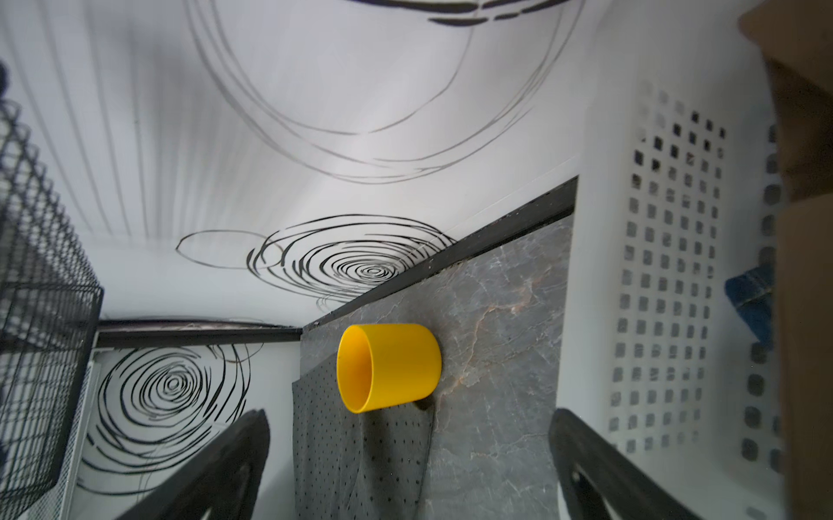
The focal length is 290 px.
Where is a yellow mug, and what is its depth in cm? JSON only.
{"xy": [387, 364], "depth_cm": 29.1}
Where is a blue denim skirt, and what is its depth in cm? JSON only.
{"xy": [751, 297], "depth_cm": 15.4}
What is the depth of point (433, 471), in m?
0.339
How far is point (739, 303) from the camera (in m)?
0.158
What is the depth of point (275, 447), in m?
0.691
